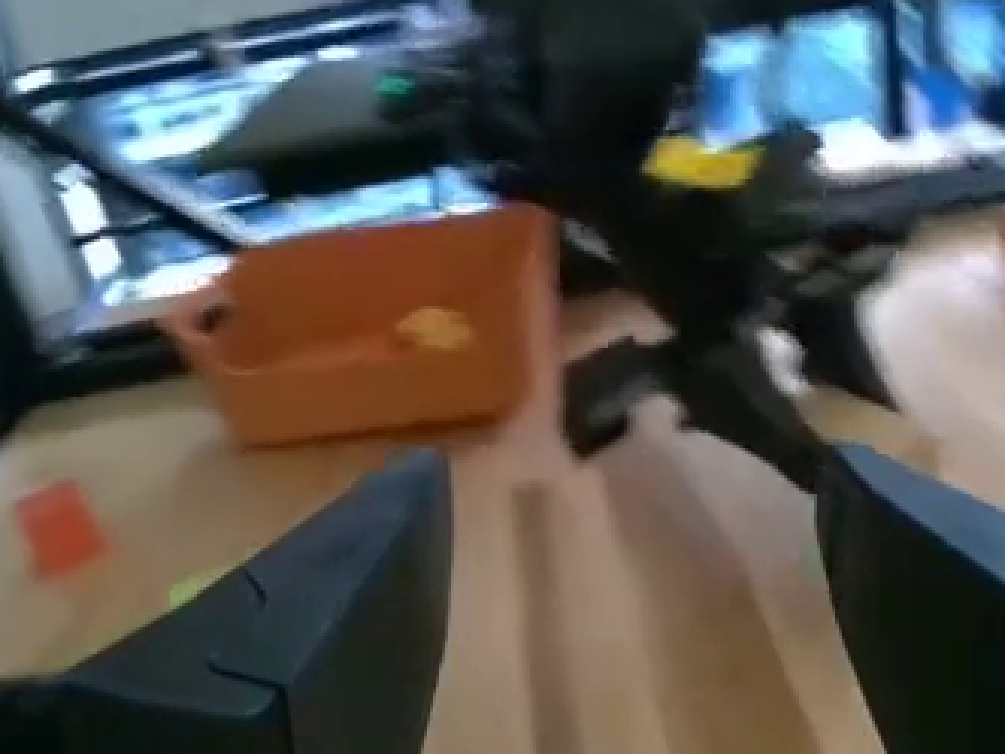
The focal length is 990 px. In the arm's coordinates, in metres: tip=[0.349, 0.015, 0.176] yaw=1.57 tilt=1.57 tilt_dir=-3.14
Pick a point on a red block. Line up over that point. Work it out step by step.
Red block: pixel (56, 513)
Spot straight below the gripper: below the picture
Offset right in the picture ≈ -0.276 m
Offset up in the picture ≈ 0.299 m
Picture right, in the arm's axes = (cos(yaw), sin(yaw)) = (cos(1.57), sin(1.57)) = (0.001, 1.000)
Picture up, in the arm's axes = (-sin(yaw), cos(yaw)) = (-1.000, 0.001)
Move = offset right × picture right + offset up × picture up = -0.276 × (0.001, 1.000) + 0.299 × (-1.000, 0.001) = (-0.299, -0.276) m
New position = tip + move = (0.349, 0.015) + (-0.299, -0.276) = (0.050, -0.261) m
Length of the move = √((-0.299)² + (-0.276)²) = 0.407 m
Lined up already (within 0.02 m)? 0.407 ≥ 0.02, so no
